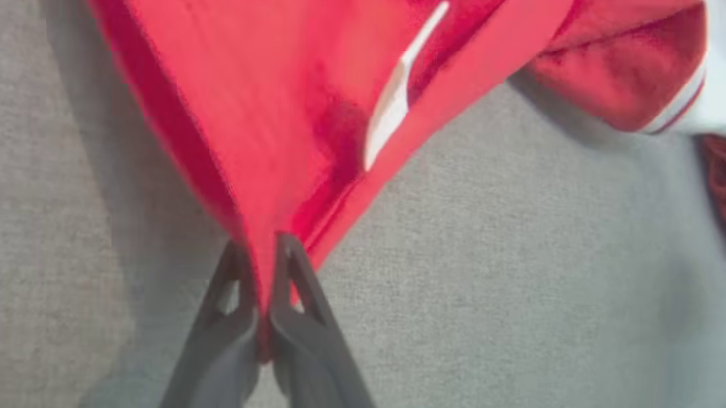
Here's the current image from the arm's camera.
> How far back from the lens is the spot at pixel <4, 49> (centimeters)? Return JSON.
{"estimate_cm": 9.7}
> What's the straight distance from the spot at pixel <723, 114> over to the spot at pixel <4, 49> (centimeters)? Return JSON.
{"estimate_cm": 31.3}
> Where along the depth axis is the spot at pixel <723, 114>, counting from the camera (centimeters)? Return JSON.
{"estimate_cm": 27.9}
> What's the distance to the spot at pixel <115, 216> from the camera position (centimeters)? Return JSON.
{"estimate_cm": 10.9}
